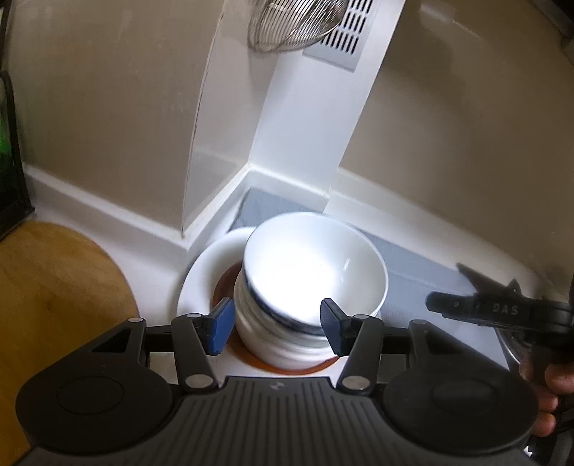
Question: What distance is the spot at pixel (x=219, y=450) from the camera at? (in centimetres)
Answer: It's about 3.7 cm away.

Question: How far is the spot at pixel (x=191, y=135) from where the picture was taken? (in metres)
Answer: I'd estimate 0.214 m.

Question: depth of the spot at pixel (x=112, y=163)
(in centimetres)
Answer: Somewhere near 25.0 cm.

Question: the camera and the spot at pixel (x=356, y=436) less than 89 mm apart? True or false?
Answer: true

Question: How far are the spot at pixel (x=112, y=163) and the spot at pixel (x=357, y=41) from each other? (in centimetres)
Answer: It's about 37.4 cm.

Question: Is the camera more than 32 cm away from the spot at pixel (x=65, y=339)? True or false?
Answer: false

